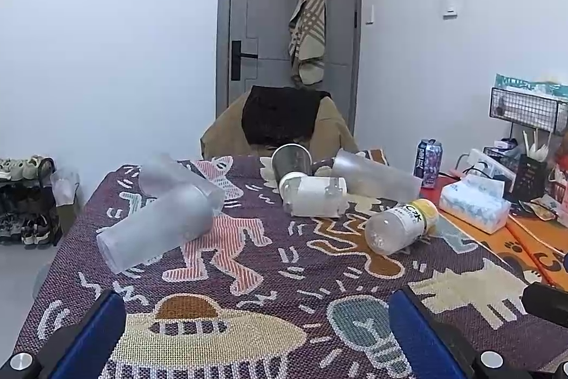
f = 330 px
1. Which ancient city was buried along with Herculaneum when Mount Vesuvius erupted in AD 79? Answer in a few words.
Pompeii
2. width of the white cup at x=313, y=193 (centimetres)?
~6.9 centimetres
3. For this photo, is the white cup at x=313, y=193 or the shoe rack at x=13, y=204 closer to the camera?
the white cup
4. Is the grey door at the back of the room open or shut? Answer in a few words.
It is shut
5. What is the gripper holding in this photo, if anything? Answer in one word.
Nothing
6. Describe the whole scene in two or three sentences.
A table covered with a patterned purple cloth has several translucent cups and plastic bottles lying on it. To the right is an orange surface with a tissue box, a can and other small items, and behind the table are a chair with dark fabric draped over it and a grey door. Shoes sit on a rack at the left, and dark blue gripper parts show at the bottom of the photo.
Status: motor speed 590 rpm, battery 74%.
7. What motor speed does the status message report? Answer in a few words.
590 rpm
